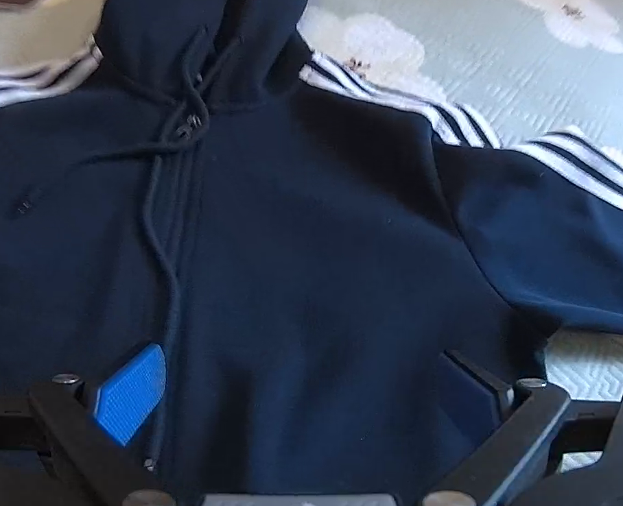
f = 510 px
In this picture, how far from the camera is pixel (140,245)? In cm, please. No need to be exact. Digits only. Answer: 32
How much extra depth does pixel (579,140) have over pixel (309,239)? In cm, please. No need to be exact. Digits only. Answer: 8
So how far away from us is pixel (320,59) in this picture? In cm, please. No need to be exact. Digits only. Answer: 42
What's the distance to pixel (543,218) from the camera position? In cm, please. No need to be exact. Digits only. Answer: 37
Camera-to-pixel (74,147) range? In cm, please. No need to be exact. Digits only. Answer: 35
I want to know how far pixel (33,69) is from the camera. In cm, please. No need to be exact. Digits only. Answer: 40
